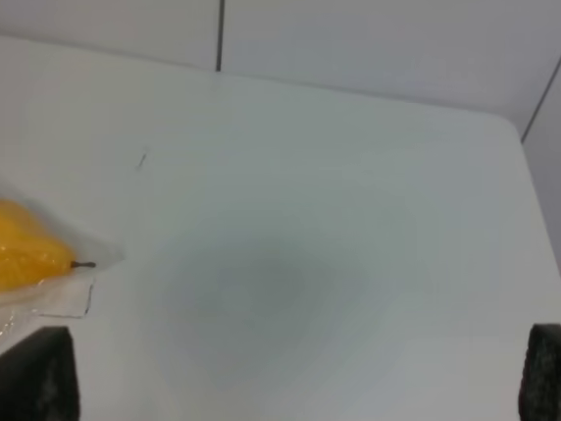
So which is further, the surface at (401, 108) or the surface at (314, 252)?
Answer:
the surface at (401, 108)
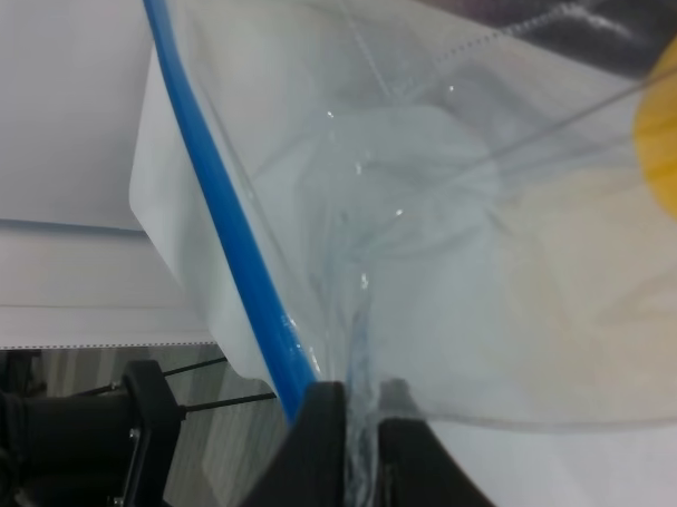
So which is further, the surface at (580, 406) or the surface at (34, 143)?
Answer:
the surface at (34, 143)
